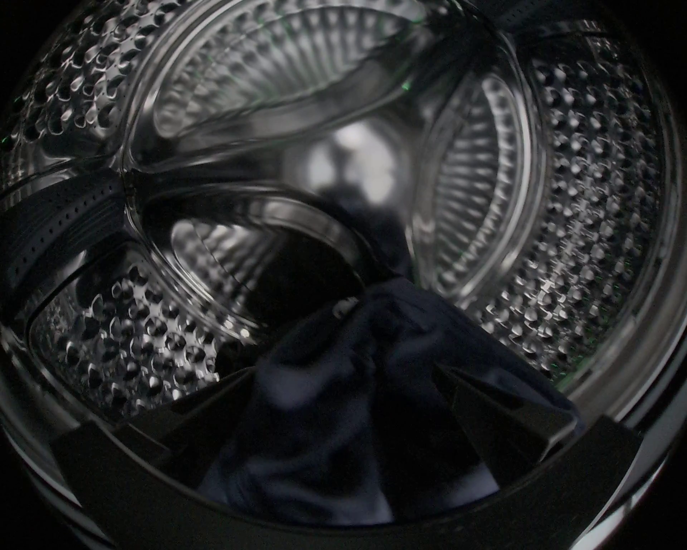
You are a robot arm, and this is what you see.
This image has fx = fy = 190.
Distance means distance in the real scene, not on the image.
the spot at column 239, row 198 / the spot at column 230, row 224 distance: 3 cm
d(the spot at column 283, row 204, the spot at column 351, row 124): 8 cm
spatial distance the spot at column 214, row 200 to the spot at column 269, row 239: 6 cm
